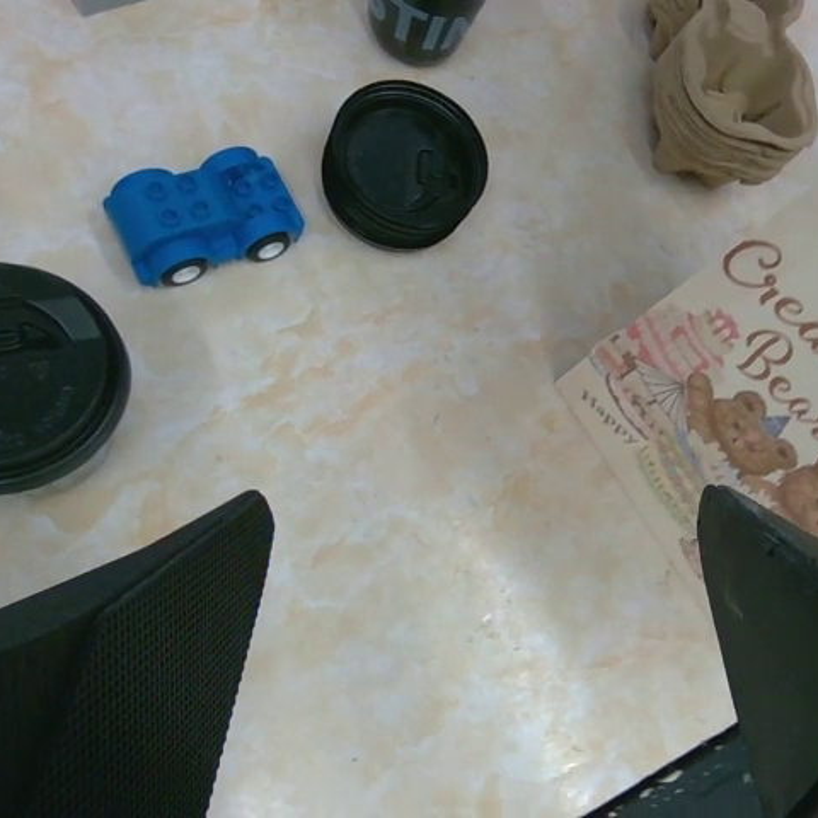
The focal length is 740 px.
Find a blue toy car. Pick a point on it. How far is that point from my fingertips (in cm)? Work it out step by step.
Where the fingertips would meet: pixel (484, 505), depth ≈ 14.9 cm
Blue toy car: pixel (213, 213), depth ≈ 38.5 cm
Ahead = object depth - fingertip depth = 38.5 - 14.9 = 23.6 cm
Right of the fingertips ≈ -14.2 cm
Down from the fingertips ≈ -12.2 cm
Distance = √(ahead² + right² + down²) = √(23.6² + (-14.2)² + (-12.2)²) = 30.1 cm
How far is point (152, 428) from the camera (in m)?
0.377
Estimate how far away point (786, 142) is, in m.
0.488
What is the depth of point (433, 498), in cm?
41.7
